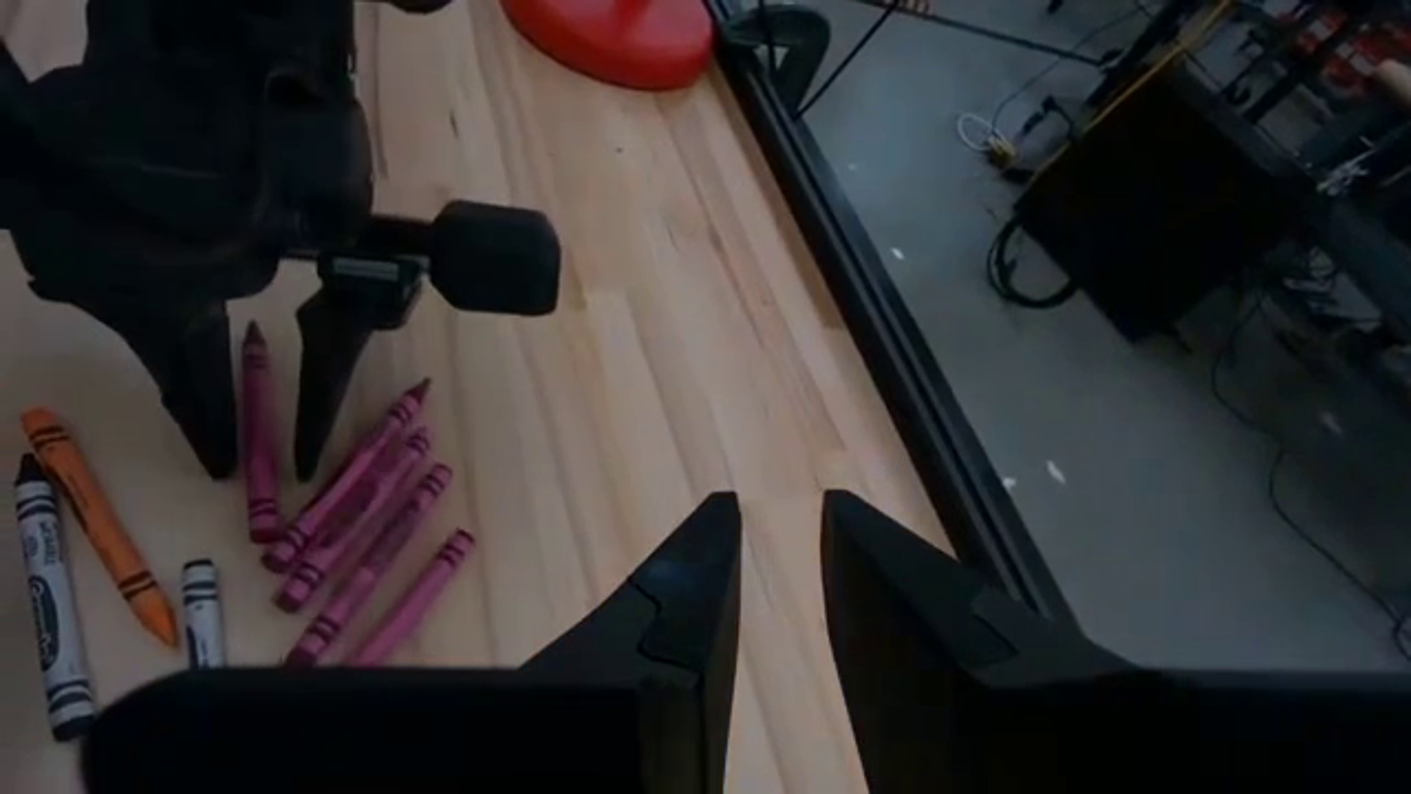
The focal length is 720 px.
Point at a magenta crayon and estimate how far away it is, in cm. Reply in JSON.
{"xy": [384, 481], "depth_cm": 26.3}
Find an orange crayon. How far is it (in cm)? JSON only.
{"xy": [51, 440], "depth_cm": 22.7}
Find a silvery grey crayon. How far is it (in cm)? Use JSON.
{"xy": [36, 508], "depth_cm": 21.6}
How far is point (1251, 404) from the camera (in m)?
2.232
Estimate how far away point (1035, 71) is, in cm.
314.2
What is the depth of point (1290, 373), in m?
2.447
